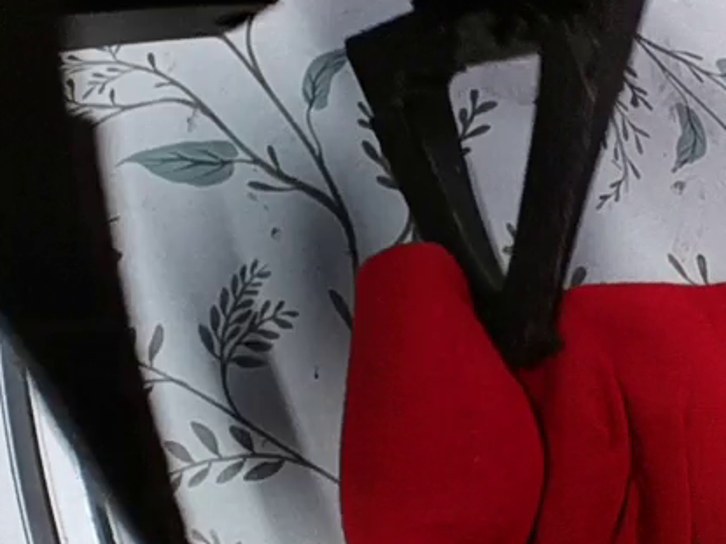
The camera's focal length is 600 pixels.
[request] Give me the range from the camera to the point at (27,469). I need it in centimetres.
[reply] Estimated at 11.7 centimetres.
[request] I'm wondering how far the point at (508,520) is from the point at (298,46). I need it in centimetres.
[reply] That's roughly 14.0 centimetres.
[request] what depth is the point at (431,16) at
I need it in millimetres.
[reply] 108 millimetres or so.
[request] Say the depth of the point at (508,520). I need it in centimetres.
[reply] Roughly 8.8 centimetres.
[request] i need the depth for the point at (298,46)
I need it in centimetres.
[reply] Maybe 16.8 centimetres.
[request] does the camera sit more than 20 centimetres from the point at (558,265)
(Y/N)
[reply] N.
